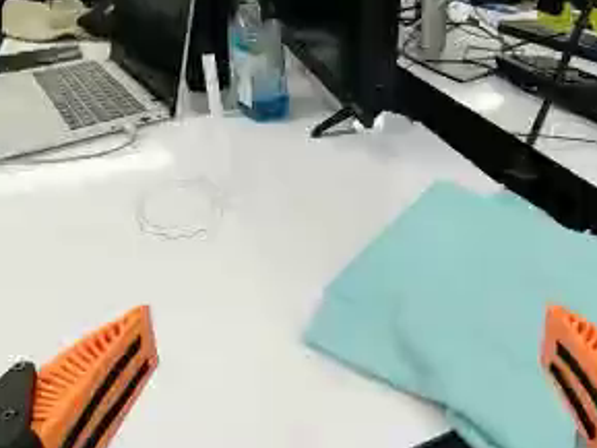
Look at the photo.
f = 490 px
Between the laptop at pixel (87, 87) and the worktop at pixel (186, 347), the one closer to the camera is the worktop.
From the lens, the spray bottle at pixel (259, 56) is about 650 millimeters away.
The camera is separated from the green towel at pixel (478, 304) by 382 millimeters.
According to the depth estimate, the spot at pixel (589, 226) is 524 millimeters from the camera.
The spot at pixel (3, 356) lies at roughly 379 millimeters from the camera.
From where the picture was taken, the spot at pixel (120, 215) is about 523 millimeters away.
